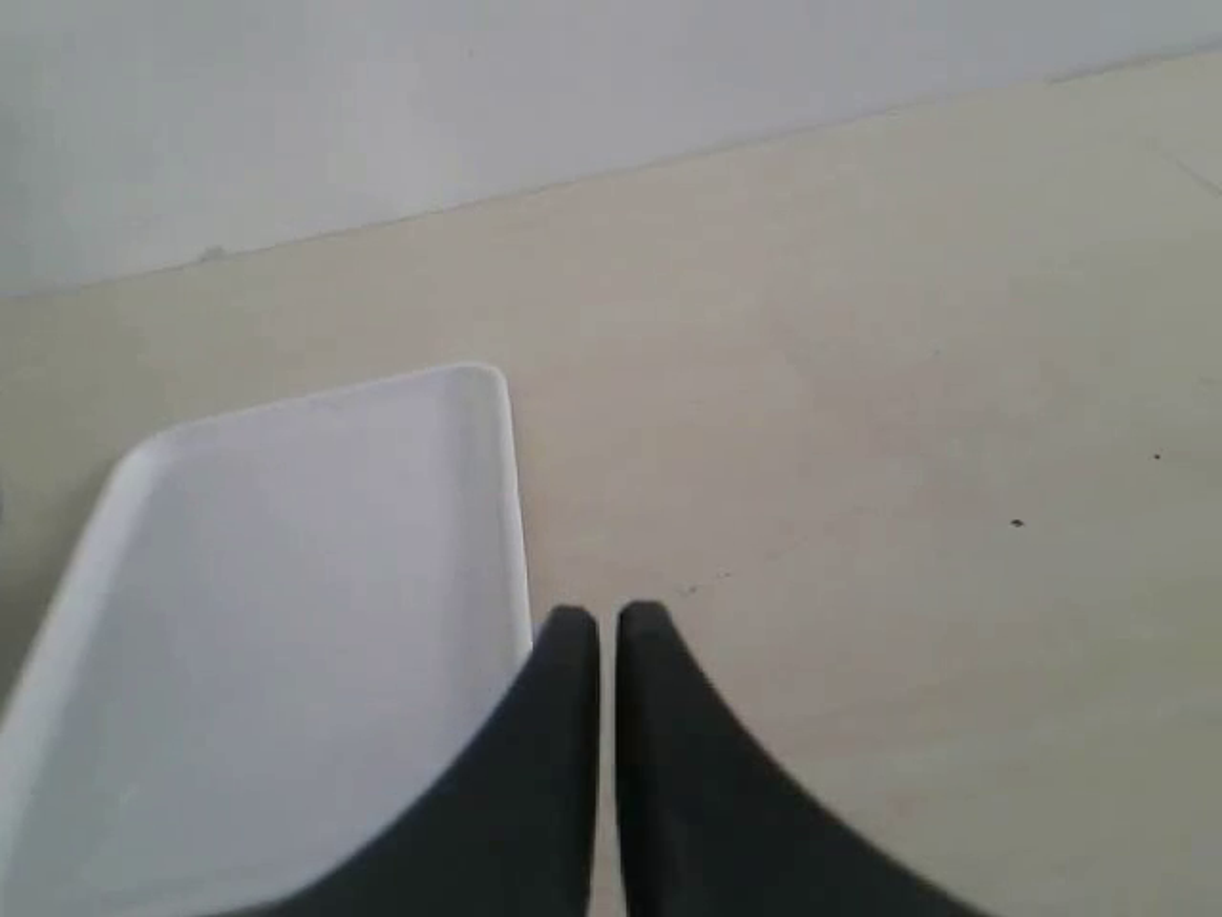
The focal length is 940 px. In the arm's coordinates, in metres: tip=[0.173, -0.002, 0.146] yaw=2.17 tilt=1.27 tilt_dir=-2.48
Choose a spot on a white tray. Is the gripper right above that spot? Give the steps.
White tray: at (285, 612)
Where the gripper would land: below the image
Offset right in the image ≈ -0.161 m
Offset up in the image ≈ 0.177 m
Image right, in the arm's axes = (cos(yaw), sin(yaw)) = (cos(2.17), sin(2.17)) = (-0.564, 0.826)
Image up, in the arm's axes = (-sin(yaw), cos(yaw)) = (-0.826, -0.564)
Move = offset right × image right + offset up × image up = -0.161 × (-0.564, 0.826) + 0.177 × (-0.826, -0.564) = (-0.055, -0.233) m
New position = tip + move = (0.173, -0.002) + (-0.055, -0.233) = (0.118, -0.235) m
Length of the move = √((-0.055)² + (-0.233)²) = 0.239 m
Lined up (within 0.02 m)? 0.239 ≥ 0.02, so no
